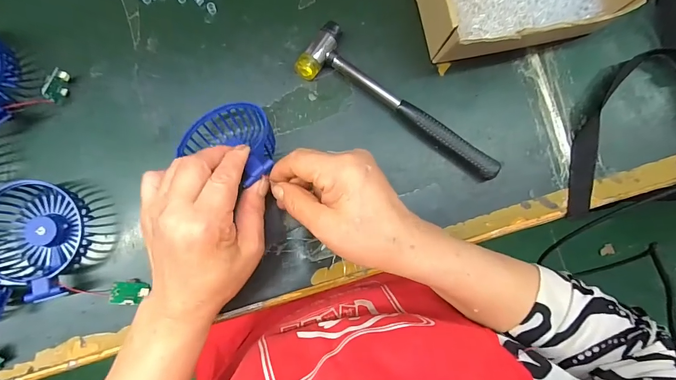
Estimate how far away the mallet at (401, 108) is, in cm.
36.4
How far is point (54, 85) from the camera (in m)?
0.333
